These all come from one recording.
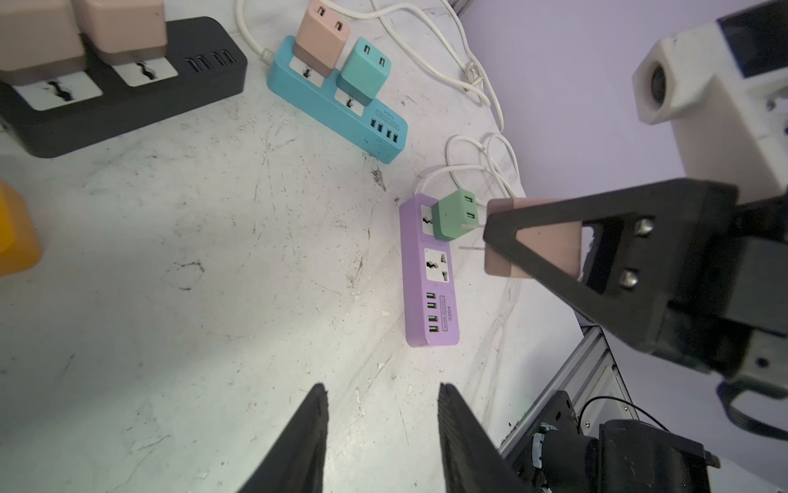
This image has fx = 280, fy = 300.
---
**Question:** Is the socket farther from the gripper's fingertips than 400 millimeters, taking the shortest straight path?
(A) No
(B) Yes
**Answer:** A

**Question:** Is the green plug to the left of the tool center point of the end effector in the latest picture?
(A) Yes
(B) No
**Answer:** B

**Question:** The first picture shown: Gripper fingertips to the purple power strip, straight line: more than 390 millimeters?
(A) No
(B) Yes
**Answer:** A

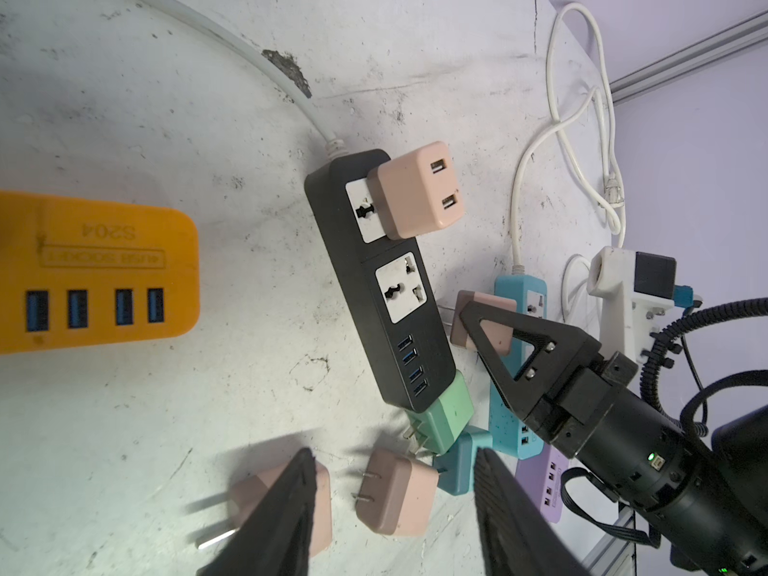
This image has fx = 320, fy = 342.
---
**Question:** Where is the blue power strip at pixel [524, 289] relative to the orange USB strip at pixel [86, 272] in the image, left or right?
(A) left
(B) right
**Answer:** B

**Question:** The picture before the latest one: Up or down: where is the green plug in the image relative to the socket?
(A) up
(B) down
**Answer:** B

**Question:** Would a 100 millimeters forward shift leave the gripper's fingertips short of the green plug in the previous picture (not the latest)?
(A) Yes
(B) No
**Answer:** A

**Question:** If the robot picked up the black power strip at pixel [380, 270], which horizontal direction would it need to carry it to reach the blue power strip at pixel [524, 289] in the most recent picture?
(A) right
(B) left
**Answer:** A

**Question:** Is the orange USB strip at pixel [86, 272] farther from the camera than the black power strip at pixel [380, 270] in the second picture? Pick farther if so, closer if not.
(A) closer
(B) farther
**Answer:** A

